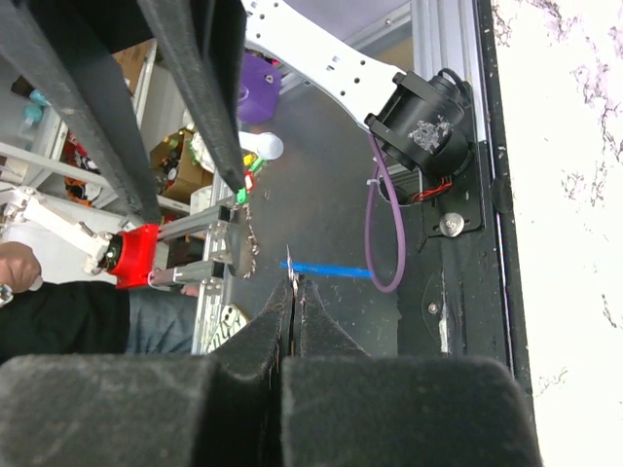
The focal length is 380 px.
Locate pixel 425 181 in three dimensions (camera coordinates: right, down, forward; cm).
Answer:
(14.3, -6.9, 48.8)

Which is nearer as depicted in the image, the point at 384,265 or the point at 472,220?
the point at 472,220

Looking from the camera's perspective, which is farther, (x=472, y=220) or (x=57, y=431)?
(x=472, y=220)

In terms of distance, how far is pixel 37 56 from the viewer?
0.10m

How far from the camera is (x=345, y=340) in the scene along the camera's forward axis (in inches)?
3.42

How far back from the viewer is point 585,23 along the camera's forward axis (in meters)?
0.41

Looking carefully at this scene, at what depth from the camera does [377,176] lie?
549 mm

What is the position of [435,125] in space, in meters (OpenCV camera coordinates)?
(0.116, -0.106, 0.365)

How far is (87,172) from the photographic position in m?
1.75

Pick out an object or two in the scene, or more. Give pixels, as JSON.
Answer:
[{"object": "keys", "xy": [290, 271]}]

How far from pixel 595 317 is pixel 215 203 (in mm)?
701

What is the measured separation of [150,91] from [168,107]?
0.14 m

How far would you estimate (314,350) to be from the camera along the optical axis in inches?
3.13

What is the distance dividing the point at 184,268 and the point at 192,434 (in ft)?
2.70

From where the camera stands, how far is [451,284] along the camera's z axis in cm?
43.9

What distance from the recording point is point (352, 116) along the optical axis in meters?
0.39

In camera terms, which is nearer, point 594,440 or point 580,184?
point 594,440

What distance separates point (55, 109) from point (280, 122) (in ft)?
2.20
